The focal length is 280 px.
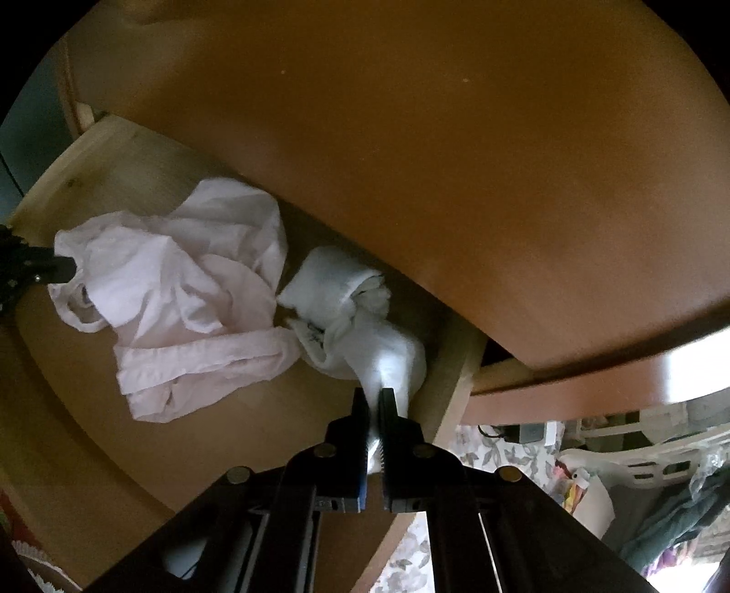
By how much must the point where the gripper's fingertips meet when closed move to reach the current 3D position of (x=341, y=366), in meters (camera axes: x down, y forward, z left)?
(-0.014, 0.011, 0.015)

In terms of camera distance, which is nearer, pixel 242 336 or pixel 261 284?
pixel 242 336

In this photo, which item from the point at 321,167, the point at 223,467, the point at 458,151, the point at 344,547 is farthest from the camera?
the point at 223,467

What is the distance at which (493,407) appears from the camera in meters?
0.143

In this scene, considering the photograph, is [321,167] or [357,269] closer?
[321,167]

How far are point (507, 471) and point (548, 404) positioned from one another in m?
0.061

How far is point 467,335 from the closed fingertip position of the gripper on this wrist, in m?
0.066

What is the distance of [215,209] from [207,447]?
6.26 inches

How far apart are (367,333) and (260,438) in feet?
0.316

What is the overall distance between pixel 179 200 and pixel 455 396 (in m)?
0.247

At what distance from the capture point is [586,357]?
75 mm

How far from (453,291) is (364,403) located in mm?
56

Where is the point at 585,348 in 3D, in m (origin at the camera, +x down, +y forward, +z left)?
(0.009, 0.072, -0.071)

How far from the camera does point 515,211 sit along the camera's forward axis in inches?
2.03

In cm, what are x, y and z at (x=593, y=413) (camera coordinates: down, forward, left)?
(4.3, 9.4, -10.4)

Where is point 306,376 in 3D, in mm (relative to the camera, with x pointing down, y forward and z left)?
(35, 175, 41)

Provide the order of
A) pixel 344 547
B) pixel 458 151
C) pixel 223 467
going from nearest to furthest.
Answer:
pixel 458 151 → pixel 344 547 → pixel 223 467

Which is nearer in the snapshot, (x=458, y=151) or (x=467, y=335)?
(x=458, y=151)

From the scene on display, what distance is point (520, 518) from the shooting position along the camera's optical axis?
0.049m

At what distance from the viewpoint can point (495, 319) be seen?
8.8cm

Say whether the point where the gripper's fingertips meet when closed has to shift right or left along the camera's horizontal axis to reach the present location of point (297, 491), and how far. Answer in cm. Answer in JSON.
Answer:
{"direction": "left", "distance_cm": 2.0}

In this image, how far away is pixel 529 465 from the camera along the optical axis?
40.4 centimetres

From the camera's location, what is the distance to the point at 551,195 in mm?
43

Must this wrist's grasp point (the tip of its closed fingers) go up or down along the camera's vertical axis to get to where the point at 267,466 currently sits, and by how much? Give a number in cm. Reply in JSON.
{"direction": "down", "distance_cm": 5.4}

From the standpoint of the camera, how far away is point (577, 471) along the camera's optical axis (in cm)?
42.4

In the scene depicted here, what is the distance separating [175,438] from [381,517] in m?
0.133

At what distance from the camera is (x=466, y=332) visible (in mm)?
157
